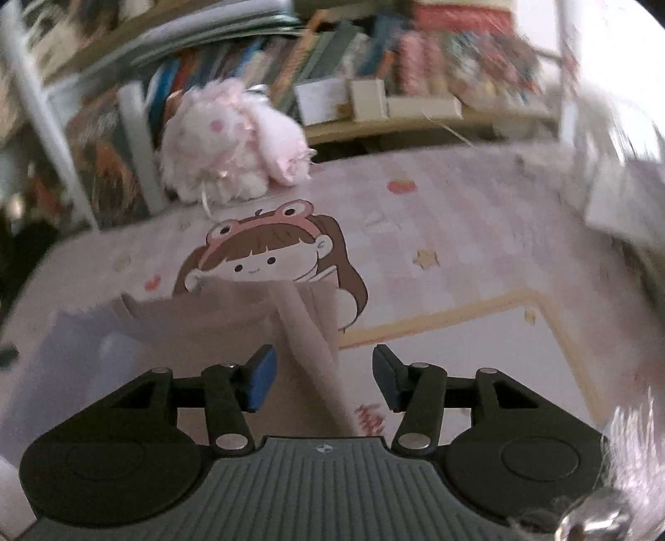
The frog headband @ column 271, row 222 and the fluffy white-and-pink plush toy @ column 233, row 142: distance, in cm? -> 11.8 centimetres
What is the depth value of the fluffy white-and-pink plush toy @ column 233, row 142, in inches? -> 14.2 inches
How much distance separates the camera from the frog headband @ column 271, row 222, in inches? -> 14.7 inches
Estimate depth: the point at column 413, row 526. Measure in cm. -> 3.4 centimetres
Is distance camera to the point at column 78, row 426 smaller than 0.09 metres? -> Yep
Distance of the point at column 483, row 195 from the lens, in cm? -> 33.5 centimetres
